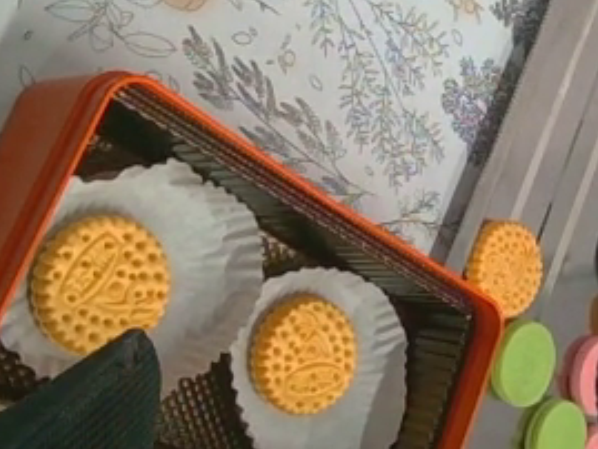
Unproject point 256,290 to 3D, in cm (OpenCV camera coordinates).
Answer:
(-1.5, 2.5, 36.2)

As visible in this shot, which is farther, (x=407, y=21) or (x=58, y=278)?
(x=407, y=21)

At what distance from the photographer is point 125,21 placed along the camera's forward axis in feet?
1.15

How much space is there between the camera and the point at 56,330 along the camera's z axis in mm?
322

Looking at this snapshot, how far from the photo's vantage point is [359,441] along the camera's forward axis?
1.333 feet

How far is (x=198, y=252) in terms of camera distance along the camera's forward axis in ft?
1.18

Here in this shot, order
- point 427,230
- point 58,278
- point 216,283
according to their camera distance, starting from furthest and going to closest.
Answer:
point 427,230 > point 216,283 > point 58,278

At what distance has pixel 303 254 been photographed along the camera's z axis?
386mm

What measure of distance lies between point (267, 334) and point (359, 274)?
0.05m

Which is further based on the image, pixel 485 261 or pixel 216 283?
pixel 485 261

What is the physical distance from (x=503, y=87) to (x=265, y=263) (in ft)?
0.56

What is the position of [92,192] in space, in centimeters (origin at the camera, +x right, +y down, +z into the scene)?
(-6.8, -1.1, 32.8)

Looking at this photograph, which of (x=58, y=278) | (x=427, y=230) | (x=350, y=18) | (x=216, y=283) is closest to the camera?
(x=58, y=278)

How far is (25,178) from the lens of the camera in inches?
11.36

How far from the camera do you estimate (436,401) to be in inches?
15.52

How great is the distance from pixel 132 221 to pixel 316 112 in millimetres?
102

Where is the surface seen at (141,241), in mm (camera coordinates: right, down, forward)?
(-53, 6, 337)

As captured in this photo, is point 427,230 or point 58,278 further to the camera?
point 427,230

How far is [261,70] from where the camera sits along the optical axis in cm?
38.5

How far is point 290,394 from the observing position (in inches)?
14.97

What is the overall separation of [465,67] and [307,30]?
96 millimetres

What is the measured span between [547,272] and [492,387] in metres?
0.07

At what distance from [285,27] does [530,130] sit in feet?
0.52
